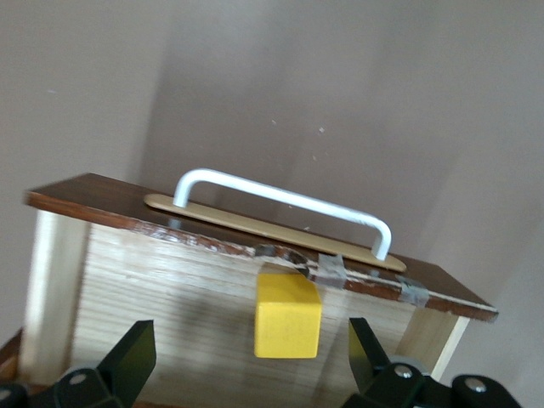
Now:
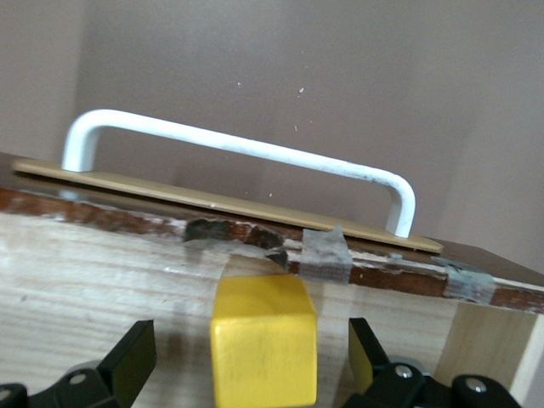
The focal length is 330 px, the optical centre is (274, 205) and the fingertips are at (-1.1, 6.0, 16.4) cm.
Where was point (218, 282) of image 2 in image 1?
[256, 276]
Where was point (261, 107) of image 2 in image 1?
[289, 140]
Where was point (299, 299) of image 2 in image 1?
[311, 293]
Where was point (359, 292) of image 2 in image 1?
[350, 290]
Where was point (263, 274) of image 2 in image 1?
[286, 273]
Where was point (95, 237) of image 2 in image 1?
[180, 243]
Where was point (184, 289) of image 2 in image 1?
[233, 279]
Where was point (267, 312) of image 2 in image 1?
[291, 300]
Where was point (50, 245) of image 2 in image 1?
[148, 244]
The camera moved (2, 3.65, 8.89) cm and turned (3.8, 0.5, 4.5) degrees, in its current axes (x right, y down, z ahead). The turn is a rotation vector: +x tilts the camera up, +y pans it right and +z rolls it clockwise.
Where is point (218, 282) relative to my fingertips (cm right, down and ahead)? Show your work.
Match in image 1: (256, 276)
Lens distortion: small
Without the rotation = (256, 276) rotated by (-3.8, -0.5, -4.5) degrees = (259, 301)
Shift in x = 259 - 218 = 41 px
Pixels from centre = 259 - 274 = -15 px
Depth = (focal length * move right - pixels from centre * move ahead) / shift = (330 * 2 - (-15) * 8.89) / 41 = (660 - (-133.35)) / 41 = 793.35 / 41 = 19.4 cm
Right of the camera = (x - centre x) * depth / focal length = (218 - 274) * 19.4 / 330 = -3.3 cm
Down from the camera = (y - centre y) * depth / focal length = (282 - 205) * 19.4 / 330 = 4.5 cm
Offset = (right, down, depth) - fingertips = (-3.3, 4.5, 19.4) - (-1.1, 6.0, 16.4) = (-2.2, -1.5, 3.0) cm
Between the fingers? no
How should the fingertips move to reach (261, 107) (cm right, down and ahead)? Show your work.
Match in image 1: (289, 140)
Lens distortion: small
Without the rotation = (289, 140) rotated by (-3.8, -0.5, -4.5) degrees = (282, 162)
Shift in y = 162 - 107 = 55 px
Pixels from centre = 162 - 205 = -43 px
Depth = (focal length * move down - pixels from centre * move ahead) / shift = (330 * 3.65 - (-43) * 8.89) / 55 = (1204.5 - (-382.27)) / 55 = 1586.77 / 55 = 28.9 cm
Right of the camera = (x - centre x) * depth / focal length = (261 - 274) * 28.9 / 330 = -1.1 cm
Down from the camera = (y - centre y) * depth / focal length = (107 - 205) * 28.9 / 330 = -8.6 cm
Offset = (right, down, depth) - fingertips = (-1.1, -8.6, 28.9) - (-1.1, 6.0, 16.4) = (0.0, -14.6, 12.5) cm
Between the fingers? no
